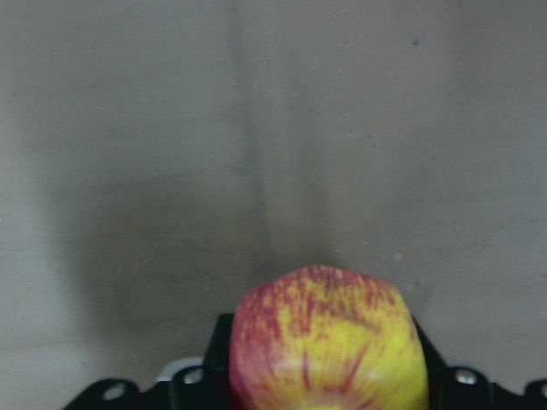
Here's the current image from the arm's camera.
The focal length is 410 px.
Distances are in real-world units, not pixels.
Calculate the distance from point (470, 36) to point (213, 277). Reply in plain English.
That's roughly 5.2 inches.

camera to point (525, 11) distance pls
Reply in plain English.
Close to 5.6 inches.

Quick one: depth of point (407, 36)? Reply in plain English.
Approximately 5.7 inches.

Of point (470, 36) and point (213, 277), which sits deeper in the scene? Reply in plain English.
Looks like point (213, 277).

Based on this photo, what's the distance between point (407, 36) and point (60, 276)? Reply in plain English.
Somewhere around 6.5 inches.

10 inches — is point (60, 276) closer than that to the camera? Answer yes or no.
Yes.

